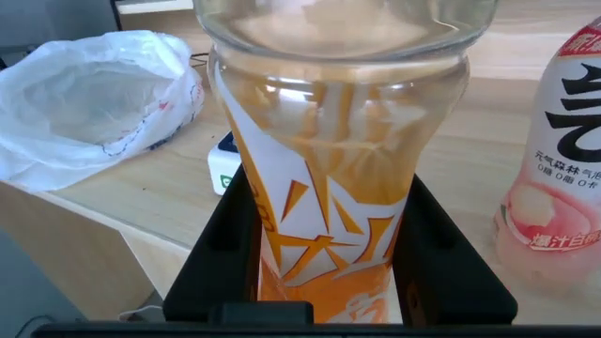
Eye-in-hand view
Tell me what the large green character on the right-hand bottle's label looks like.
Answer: The large character on that label is black, not green, and is made of bold brush-like strokes.
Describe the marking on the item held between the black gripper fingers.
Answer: It has an orange and white design with jagged, angular shapes.
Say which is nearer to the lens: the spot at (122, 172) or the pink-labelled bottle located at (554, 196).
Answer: pink-labelled bottle located at (554, 196)
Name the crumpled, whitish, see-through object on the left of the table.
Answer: A plastic bag
